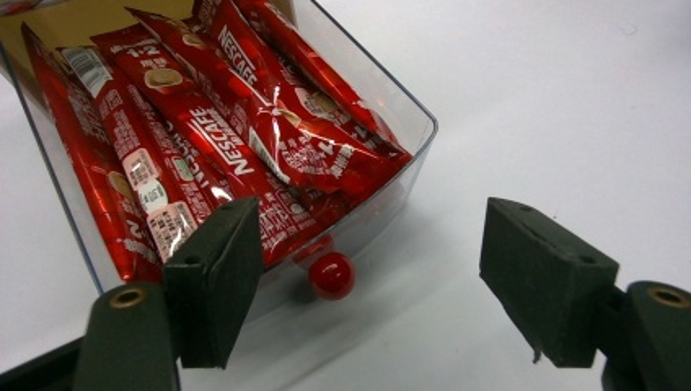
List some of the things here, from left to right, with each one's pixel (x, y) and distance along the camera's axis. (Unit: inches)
1. red coffee sachet: [108, 194], 4.7 in
2. red coffee sachet: [261, 67], 6.0 in
3. red ball: [331, 276], 4.9 in

